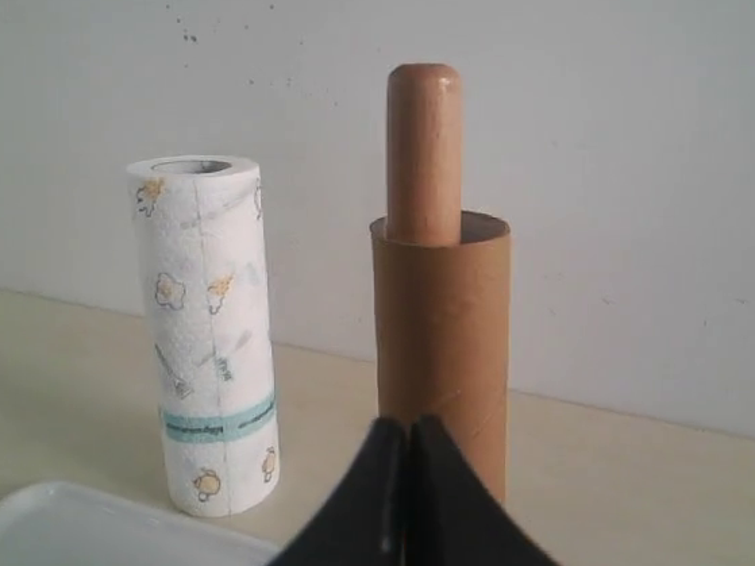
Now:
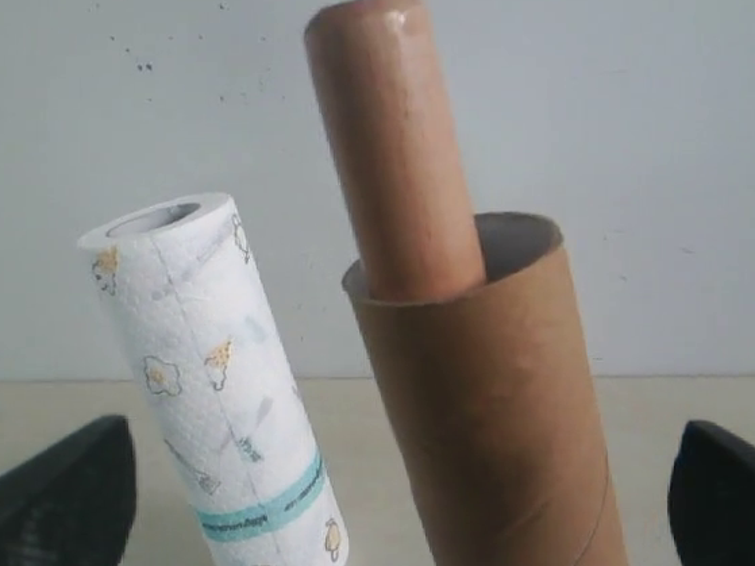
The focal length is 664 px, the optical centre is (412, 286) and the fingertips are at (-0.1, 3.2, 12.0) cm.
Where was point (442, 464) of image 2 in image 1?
[408, 348]
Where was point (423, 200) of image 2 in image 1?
[435, 186]
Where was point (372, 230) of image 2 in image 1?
[399, 198]
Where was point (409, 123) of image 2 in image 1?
[438, 140]
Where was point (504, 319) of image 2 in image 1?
[465, 267]
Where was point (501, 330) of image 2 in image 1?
[462, 273]
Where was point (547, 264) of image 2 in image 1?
[497, 243]
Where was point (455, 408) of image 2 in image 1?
[423, 315]
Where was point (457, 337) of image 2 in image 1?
[435, 269]
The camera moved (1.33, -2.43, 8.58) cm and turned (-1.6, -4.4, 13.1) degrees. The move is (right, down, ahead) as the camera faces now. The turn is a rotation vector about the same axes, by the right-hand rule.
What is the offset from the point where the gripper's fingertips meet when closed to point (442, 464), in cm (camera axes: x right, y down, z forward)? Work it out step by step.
In image 1: (408, 348)
Lens distortion: small
Corrected for the turn = (408, 348) rotated by (1.6, 4.4, -13.1) degrees = (471, 323)
Disparity in y = 323 - 464 = -141 px
Pixels from centre = 323 - 286 = 37 px
Depth = (focal length · move down - pixels from centre · move ahead) / disparity = (664 · (-2.43) - 37 · 8.58) / (-141) = (-1613.52 - 317.46) / (-141) = -1930.98 / (-141) = 13.7 cm
Right of the camera = (x - centre x) · depth / focal length = (442 - 412) · 13.7 / 664 = 0.6 cm
Down from the camera = (y - centre y) · depth / focal length = (464 - 286) · 13.7 / 664 = 3.7 cm
Offset = (right, down, depth) - fingertips = (0.6, 3.7, 13.7) - (-0.1, 3.2, 12.0) = (0.7, 0.5, 1.7) cm
Between the fingers? maybe
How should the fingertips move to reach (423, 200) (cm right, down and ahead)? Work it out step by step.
In image 1: (435, 186)
Lens distortion: small
Corrected for the turn = (435, 186) rotated by (1.6, 4.4, -13.1) degrees = (460, 158)
Disparity in y = 158 - 200 = -42 px
Pixels from centre = 158 - 286 = -128 px
Depth = (focal length · move down - pixels from centre · move ahead) / disparity = (664 · (-2.43) - (-128) · 8.58) / (-42) = (-1613.52 - (-1098.24)) / (-42) = -515.28 / (-42) = 12.3 cm
Right of the camera = (x - centre x) · depth / focal length = (423 - 412) · 12.3 / 664 = 0.2 cm
Down from the camera = (y - centre y) · depth / focal length = (200 - 286) · 12.3 / 664 = -1.6 cm
Offset = (right, down, depth) - fingertips = (0.2, -1.6, 12.3) - (-0.1, 3.2, 12.0) = (0.3, -4.8, 0.3) cm
Between the fingers? no
